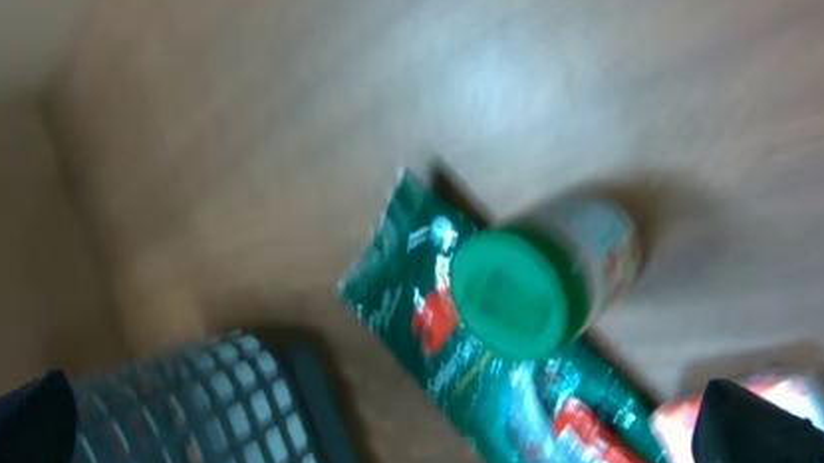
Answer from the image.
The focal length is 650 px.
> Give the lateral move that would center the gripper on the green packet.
Right by 0.079 meters
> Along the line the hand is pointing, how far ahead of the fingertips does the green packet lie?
0.237 meters
